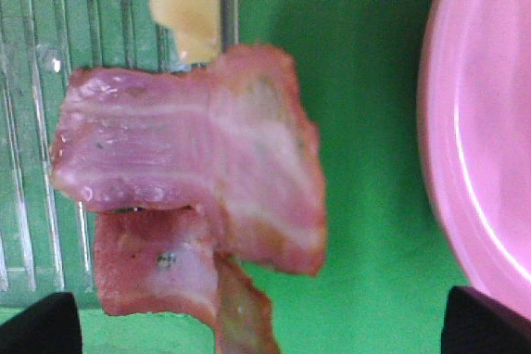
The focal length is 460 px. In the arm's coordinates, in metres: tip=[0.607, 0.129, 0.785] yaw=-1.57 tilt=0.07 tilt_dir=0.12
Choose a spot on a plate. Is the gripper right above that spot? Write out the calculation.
Plate: at (486, 152)
Where the gripper would land: (261, 322)
Offset right in the picture ≈ 0.076 m
Offset up in the picture ≈ 0.038 m
Picture right, in the arm's axes = (cos(yaw), sin(yaw)) = (cos(-1.57), sin(-1.57)) = (0.001, -1.000)
Picture up, in the arm's axes = (-sin(yaw), cos(yaw)) = (1.000, 0.001)
Move = offset right · picture right + offset up · picture up = 0.076 · (0.001, -1.000) + 0.038 · (1.000, 0.001) = (0.038, -0.076) m
Goal = tip + move = (0.607, 0.129) + (0.038, -0.076) = (0.645, 0.053) m
Length of the move = √(0.038² + (-0.076)²) = 0.085 m
Lined up (within 0.02 m)? 0.085 ≥ 0.02, so no
